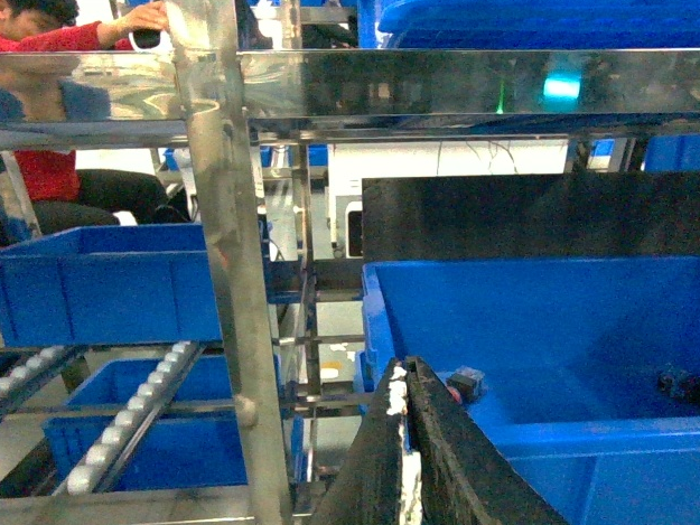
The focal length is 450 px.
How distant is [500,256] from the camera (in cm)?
59.6

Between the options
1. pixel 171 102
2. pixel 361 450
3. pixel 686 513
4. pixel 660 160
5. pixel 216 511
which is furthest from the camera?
pixel 660 160

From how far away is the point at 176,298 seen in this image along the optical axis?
0.771 m

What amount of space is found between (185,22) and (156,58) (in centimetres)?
2.8

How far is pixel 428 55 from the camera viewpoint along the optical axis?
24.6 centimetres

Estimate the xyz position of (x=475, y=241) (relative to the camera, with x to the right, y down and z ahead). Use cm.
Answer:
(16.4, -2.9, 59.0)

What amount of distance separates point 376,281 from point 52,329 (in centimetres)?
59.8

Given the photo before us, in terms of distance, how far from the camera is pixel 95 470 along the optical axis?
1.583 ft

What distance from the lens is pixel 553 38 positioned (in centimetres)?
27.5

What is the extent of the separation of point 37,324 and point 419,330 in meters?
0.641

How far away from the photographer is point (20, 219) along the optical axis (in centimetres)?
93.7

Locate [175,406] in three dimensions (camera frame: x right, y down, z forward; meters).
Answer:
(-0.263, 0.218, 0.683)

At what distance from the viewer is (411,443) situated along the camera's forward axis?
91mm

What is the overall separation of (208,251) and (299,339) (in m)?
0.645

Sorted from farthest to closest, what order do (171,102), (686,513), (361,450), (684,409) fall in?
(684,409)
(686,513)
(171,102)
(361,450)

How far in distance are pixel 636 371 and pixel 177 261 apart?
714mm

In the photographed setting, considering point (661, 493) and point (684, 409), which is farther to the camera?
point (684, 409)

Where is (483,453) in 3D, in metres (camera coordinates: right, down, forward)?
(0.021, 0.030, 0.069)

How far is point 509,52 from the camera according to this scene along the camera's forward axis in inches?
9.66

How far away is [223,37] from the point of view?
241 mm

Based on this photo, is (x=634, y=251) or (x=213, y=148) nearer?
(x=213, y=148)

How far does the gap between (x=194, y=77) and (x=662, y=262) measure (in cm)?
60.7

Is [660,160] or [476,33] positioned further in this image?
[660,160]
